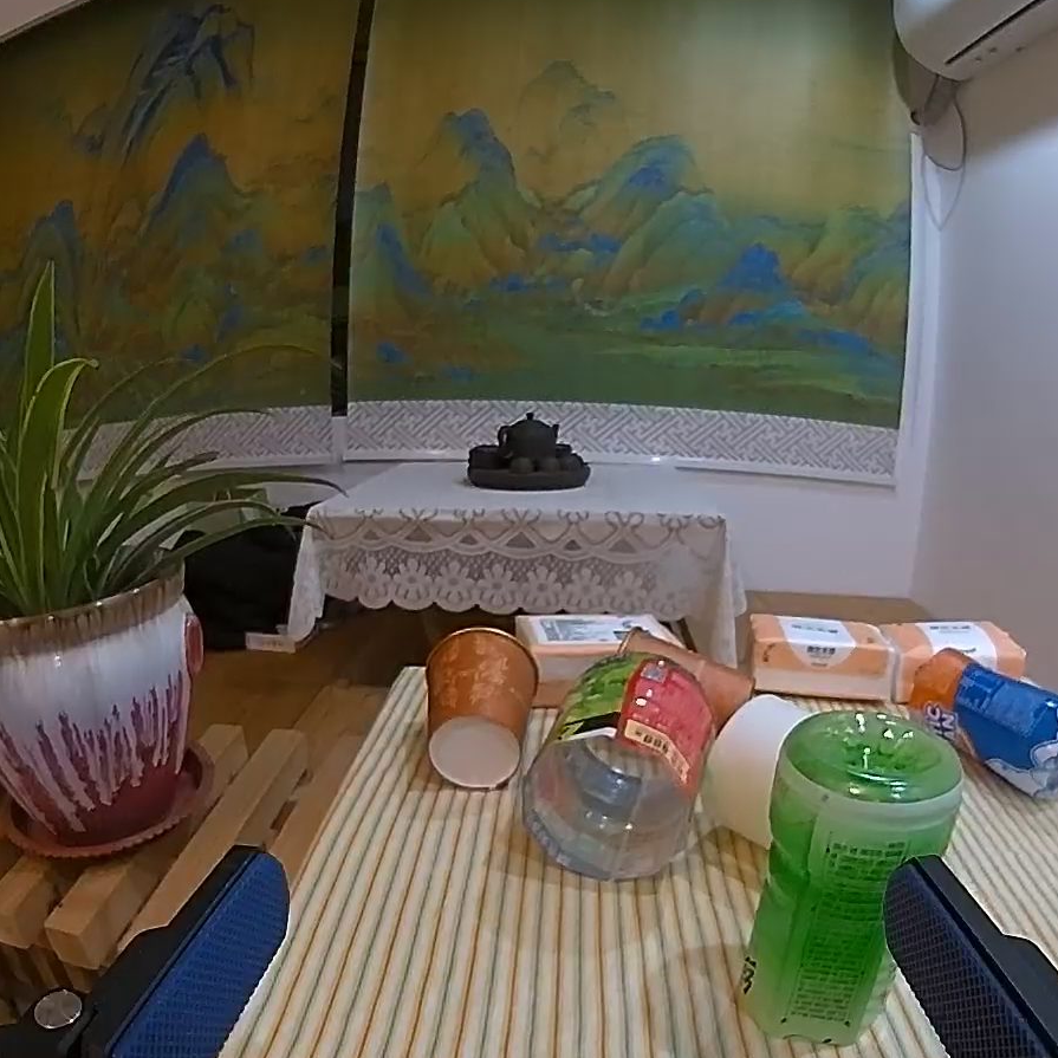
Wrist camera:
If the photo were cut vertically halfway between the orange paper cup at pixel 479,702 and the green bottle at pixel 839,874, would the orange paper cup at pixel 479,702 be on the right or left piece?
left

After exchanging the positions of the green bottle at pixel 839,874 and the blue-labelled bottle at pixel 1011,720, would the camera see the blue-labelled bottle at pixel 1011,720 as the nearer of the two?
yes

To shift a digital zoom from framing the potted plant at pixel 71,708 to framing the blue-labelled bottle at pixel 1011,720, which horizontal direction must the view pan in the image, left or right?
right

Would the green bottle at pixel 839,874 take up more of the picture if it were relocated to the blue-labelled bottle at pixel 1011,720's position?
no

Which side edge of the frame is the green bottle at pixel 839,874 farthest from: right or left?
left

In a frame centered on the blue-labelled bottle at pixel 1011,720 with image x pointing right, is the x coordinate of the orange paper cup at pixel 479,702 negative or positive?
negative

